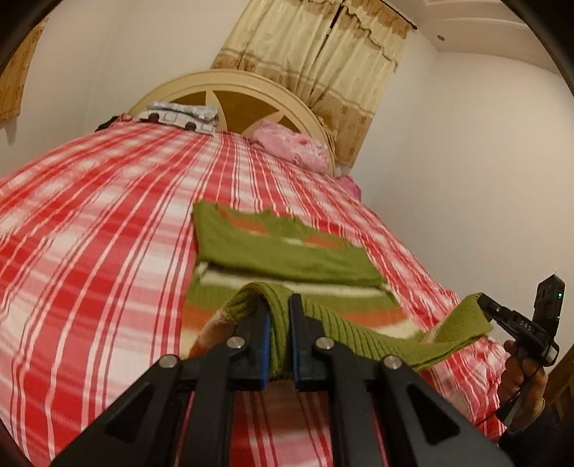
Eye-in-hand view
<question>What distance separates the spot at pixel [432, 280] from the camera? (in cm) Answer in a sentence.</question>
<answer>The depth of the spot at pixel [432, 280] is 66.9 cm.</answer>
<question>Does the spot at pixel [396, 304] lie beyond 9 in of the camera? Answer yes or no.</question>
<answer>Yes</answer>
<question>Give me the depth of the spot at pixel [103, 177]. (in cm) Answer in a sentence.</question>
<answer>The spot at pixel [103, 177] sits 37.6 cm from the camera.</answer>
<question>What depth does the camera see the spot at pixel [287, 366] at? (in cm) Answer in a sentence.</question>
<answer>The distance between the lens and the spot at pixel [287, 366] is 8.3 cm.</answer>
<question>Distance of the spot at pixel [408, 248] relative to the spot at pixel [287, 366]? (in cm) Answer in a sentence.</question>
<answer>From the spot at pixel [287, 366] to the spot at pixel [408, 248] it is 195.9 cm.</answer>
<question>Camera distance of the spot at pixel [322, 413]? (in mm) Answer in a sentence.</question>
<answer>The spot at pixel [322, 413] sits 175 mm from the camera.</answer>
